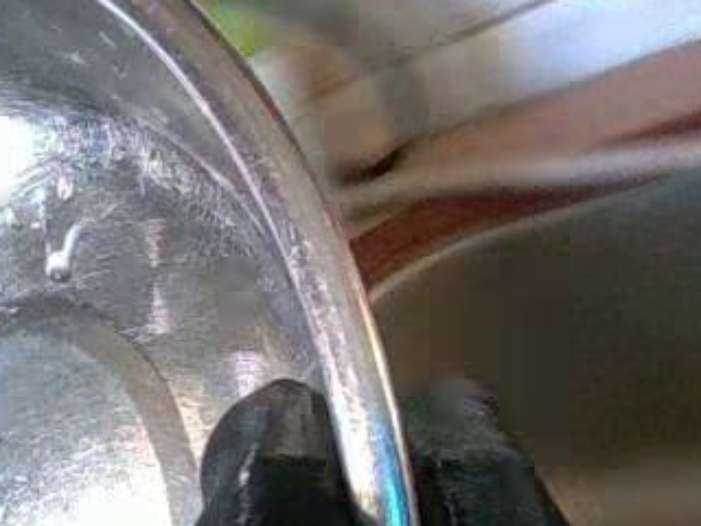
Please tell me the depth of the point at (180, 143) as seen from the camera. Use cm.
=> The point at (180, 143) sits about 12.0 centimetres away.
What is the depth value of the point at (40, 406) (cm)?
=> About 13.8 centimetres from the camera.
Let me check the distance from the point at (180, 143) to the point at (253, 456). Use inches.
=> Estimated: 2.3 inches.
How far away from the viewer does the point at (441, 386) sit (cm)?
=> About 8.8 centimetres.
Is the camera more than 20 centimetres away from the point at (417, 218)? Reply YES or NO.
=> YES
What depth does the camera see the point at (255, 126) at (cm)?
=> Close to 8.0 centimetres.
